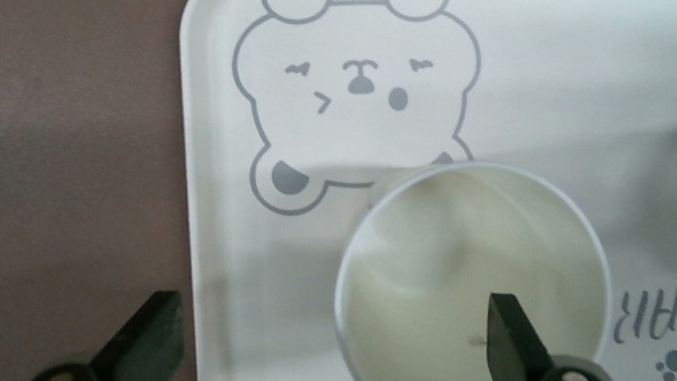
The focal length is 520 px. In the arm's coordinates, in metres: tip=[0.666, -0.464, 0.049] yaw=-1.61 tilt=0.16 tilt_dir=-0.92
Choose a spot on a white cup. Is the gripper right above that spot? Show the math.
White cup: at (469, 294)
Spot straight below the gripper: (334, 321)
Error right in the image ≈ 0.057 m
Error up in the image ≈ -0.008 m (measured parallel to the ground, though from here the point appears above the landing spot)
Image right, in the arm's axes = (cos(yaw), sin(yaw)) = (cos(-1.61), sin(-1.61)) = (-0.039, -0.999)
Image up, in the arm's axes = (-sin(yaw), cos(yaw)) = (0.999, -0.039)
Move = error right × image right + error up × image up = 0.057 × (-0.039, -0.999) + (-0.008) × (0.999, -0.039) = (-0.010, -0.057) m
New position = tip + move = (0.666, -0.464) + (-0.010, -0.057) = (0.656, -0.521) m
Distance to move = √((-0.010)² + (-0.057)²) = 0.058 m
Lined up (within 0.02 m)? 0.058 ≥ 0.02, so no
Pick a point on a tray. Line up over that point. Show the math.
Tray: at (203, 200)
Spot straight below the gripper: (334, 321)
Error right in the image ≈ -0.049 m
Error up in the image ≈ 0.034 m
Image right, in the arm's axes = (cos(yaw), sin(yaw)) = (cos(-1.61), sin(-1.61)) = (-0.039, -0.999)
Image up, in the arm's axes = (-sin(yaw), cos(yaw)) = (0.999, -0.039)
Move = error right × image right + error up × image up = -0.049 × (-0.039, -0.999) + 0.034 × (0.999, -0.039) = (0.036, 0.048) m
New position = tip + move = (0.666, -0.464) + (0.036, 0.048) = (0.702, -0.416) m
Distance to move = √(0.036² + 0.048²) = 0.060 m
Lined up before the move (within 0.02 m)? 0.060 ≥ 0.02, so no
